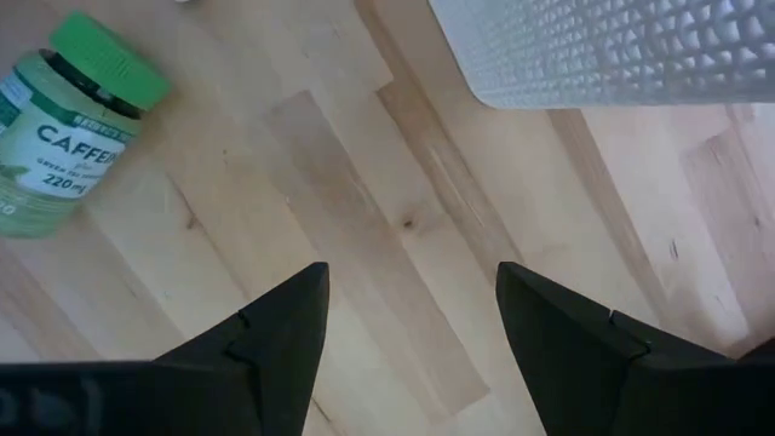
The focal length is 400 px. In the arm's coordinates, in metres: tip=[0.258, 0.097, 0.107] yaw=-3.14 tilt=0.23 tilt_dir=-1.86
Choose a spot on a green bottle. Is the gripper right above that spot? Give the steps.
Green bottle: pixel (61, 133)
Where the gripper would land: (391, 222)
Error right in the picture ≈ -0.144 m
Error up in the picture ≈ 0.045 m
Picture right, in the arm's axes = (cos(yaw), sin(yaw)) = (cos(-3.14), sin(-3.14)) = (-1.000, -0.002)
Picture up, in the arm's axes = (-sin(yaw), cos(yaw)) = (0.002, -1.000)
Move = error right × picture right + error up × picture up = -0.144 × (-1.000, -0.002) + 0.045 × (0.002, -1.000) = (0.144, -0.045) m
New position = tip + move = (0.258, 0.097) + (0.144, -0.045) = (0.402, 0.052) m
Length of the move = √(0.144² + (-0.045)²) = 0.151 m
Lined up (within 0.02 m)? 0.151 ≥ 0.02, so no
